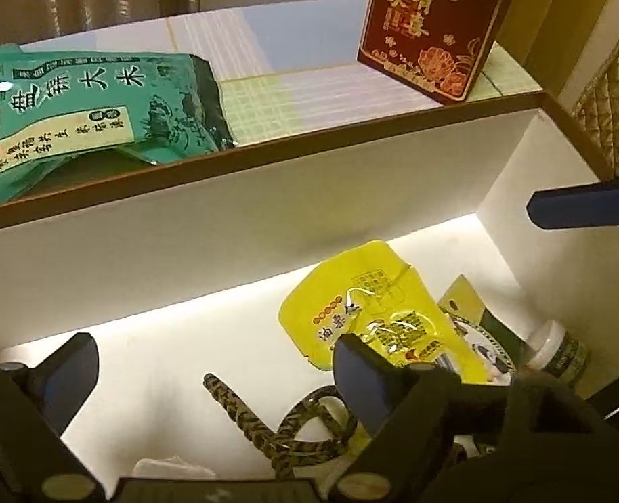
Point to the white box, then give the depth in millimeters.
x=158, y=222, 198 mm
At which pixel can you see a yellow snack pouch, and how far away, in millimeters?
x=370, y=310, 256 mm
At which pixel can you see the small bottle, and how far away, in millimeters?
x=555, y=346, 260 mm
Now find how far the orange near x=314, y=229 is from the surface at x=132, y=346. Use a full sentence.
I can't tell, because I don't see any orange.
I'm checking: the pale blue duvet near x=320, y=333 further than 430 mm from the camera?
This photo doesn't show any pale blue duvet.
